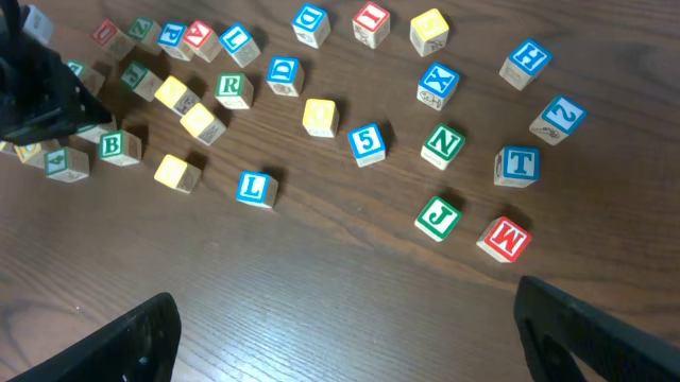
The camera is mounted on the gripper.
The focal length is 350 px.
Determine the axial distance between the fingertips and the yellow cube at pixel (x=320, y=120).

27.9 cm

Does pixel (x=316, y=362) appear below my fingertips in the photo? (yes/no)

Yes

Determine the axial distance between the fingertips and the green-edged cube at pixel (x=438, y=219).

20.3 cm

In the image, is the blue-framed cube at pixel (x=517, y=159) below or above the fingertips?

Above

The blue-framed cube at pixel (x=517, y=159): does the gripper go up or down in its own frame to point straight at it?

Down

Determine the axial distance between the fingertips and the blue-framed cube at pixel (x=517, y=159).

22.5 cm

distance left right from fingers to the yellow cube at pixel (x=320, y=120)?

1.9 cm to the left

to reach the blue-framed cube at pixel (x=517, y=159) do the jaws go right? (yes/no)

Yes

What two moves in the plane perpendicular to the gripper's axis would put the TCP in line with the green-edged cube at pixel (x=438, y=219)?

9.1 cm to the right; 8.4 cm down

